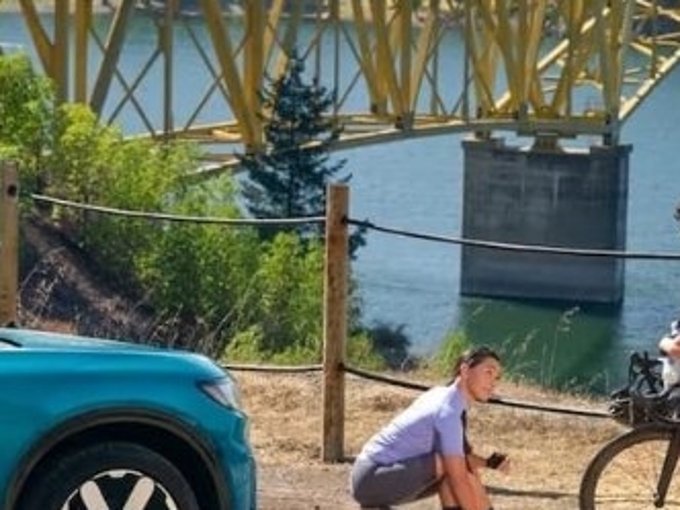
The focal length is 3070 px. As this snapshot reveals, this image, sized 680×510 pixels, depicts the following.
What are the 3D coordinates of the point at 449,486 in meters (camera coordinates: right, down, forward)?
(0.45, 0.95, 12.59)

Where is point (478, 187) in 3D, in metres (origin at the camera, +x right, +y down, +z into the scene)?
(3.24, -1.59, 72.95)

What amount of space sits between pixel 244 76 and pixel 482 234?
47.3ft

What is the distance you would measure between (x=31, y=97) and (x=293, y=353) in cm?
1876

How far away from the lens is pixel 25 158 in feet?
157

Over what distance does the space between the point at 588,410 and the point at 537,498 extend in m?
2.17

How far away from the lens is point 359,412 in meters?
17.5

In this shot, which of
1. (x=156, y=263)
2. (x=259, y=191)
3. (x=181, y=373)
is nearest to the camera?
(x=181, y=373)

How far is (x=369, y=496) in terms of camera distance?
12.6 meters

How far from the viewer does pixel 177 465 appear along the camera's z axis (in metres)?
11.2

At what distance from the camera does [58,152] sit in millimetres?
49547

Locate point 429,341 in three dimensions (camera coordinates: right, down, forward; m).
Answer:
(1.67, 1.62, 58.05)

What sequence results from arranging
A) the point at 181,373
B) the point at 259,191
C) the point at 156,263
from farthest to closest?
the point at 259,191
the point at 156,263
the point at 181,373

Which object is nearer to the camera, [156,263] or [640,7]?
[156,263]

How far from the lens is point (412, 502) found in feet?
44.0

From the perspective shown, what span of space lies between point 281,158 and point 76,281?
70.0ft

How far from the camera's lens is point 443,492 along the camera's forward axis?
12621 millimetres

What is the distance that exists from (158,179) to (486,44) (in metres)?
20.4

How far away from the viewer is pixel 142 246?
48.9 meters

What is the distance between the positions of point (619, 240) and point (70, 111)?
986 inches

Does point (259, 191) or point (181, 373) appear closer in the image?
point (181, 373)

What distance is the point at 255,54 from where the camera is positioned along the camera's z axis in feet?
188
